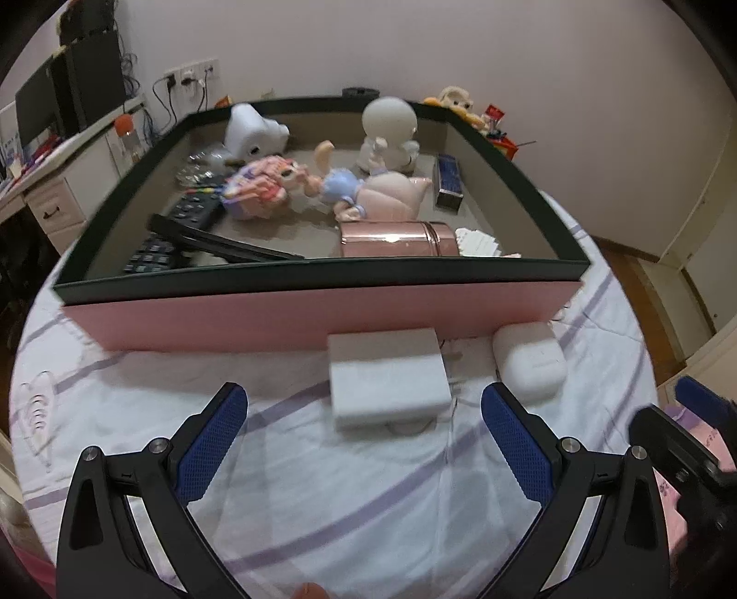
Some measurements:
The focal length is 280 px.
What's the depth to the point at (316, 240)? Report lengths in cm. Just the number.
17.6

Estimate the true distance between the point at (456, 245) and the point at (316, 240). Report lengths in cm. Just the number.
9.2

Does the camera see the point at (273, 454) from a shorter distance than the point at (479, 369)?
Yes.

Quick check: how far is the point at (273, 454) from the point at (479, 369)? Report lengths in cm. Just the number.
10.8

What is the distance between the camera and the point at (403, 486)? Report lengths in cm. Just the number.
10.1

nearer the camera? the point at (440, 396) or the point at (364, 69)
point at (440, 396)

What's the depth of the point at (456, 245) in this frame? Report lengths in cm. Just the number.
11.9

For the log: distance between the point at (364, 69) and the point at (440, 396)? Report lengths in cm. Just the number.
108.5

